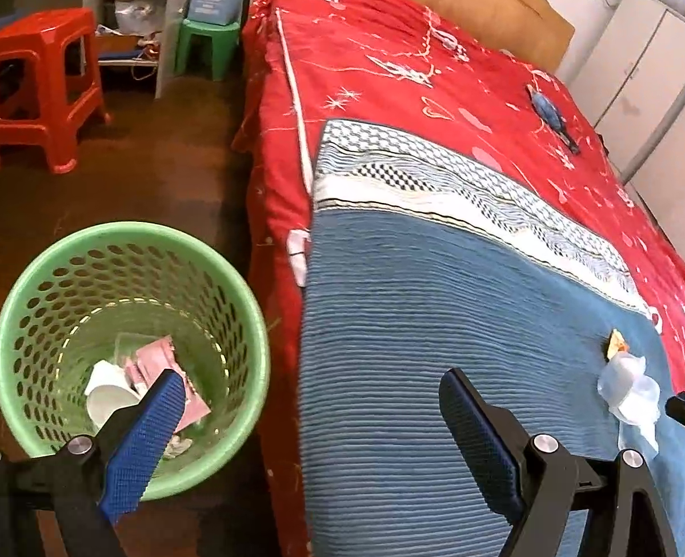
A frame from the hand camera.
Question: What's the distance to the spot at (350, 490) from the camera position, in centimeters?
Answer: 18.1 cm or so.

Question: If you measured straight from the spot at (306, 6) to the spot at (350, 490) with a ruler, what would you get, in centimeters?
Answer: They're about 121.7 cm apart.

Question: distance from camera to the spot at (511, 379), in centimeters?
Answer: The depth is 24.5 cm.

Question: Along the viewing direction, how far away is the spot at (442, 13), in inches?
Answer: Close to 53.5 in.

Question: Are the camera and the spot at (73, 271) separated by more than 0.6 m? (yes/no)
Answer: no

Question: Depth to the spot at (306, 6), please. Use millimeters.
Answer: Somewhere near 876 mm.

